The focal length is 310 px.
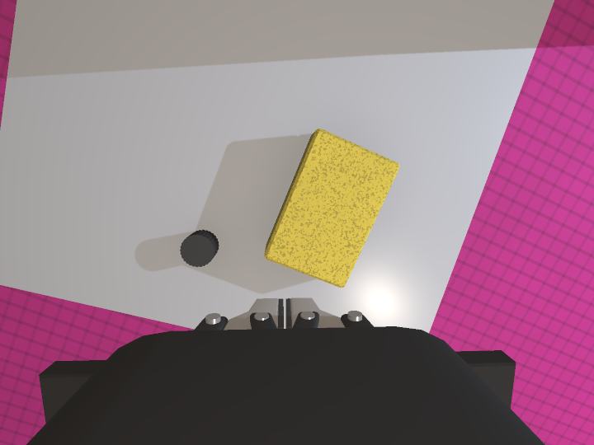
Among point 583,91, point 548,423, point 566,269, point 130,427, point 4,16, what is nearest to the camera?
point 130,427

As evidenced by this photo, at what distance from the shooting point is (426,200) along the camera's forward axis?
251mm

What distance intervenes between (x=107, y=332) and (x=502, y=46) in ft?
1.254

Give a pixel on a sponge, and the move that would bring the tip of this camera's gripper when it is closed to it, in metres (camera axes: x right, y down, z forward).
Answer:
(330, 208), offset (0.028, -0.044, 0.096)

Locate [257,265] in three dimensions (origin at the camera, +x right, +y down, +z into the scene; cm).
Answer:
(-3.2, 3.5, 25.3)

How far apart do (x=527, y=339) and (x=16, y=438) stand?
45.5 centimetres

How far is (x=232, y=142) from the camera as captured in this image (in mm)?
235

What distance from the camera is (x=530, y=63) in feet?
0.778

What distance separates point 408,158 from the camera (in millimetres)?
244

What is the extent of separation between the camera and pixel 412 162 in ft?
0.804

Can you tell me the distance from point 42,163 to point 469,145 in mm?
324

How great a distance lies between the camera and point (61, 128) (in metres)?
0.227

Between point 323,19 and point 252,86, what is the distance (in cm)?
7.0

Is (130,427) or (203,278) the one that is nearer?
(130,427)

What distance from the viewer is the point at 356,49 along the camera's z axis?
22.8cm

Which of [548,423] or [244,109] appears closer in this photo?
[244,109]

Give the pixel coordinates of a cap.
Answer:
[199,248]

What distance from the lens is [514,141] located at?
0.809ft

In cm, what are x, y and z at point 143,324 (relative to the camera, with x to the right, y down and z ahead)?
(-12.6, 8.4, 25.7)
